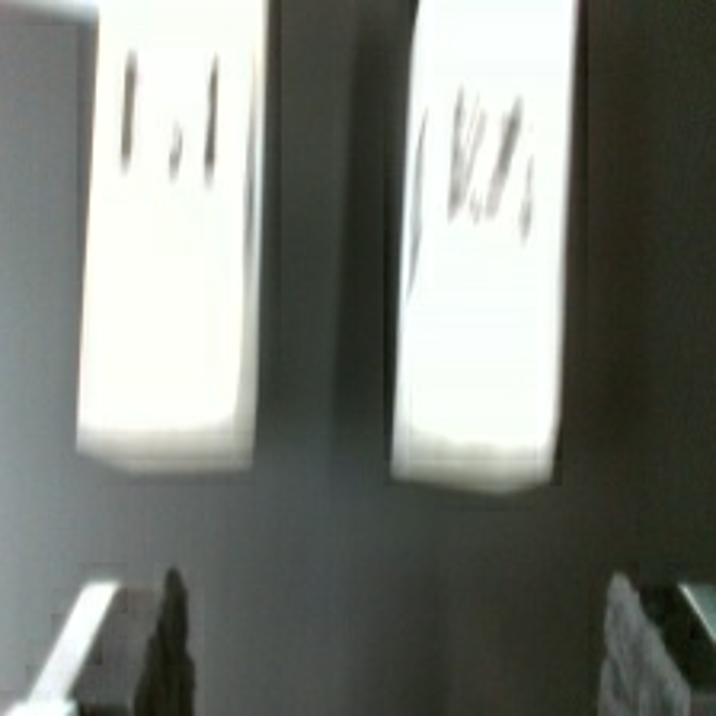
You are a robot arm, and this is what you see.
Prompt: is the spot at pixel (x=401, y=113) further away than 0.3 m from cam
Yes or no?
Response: No.

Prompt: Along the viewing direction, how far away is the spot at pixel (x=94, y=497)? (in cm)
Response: 12.9

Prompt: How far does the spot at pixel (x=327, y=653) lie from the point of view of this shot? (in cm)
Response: 12.8

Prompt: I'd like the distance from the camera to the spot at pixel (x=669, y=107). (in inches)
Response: 6.2

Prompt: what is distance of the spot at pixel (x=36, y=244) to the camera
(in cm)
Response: 13.8

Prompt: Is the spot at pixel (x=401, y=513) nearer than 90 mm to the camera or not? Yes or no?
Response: No.

